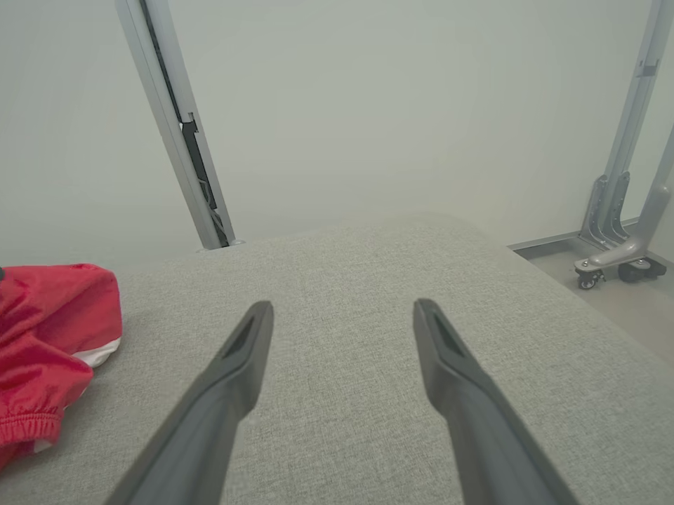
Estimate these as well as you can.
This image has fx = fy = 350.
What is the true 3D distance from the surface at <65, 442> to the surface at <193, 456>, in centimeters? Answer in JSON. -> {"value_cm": 23.3}
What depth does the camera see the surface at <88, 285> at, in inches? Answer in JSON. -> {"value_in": 10.3}
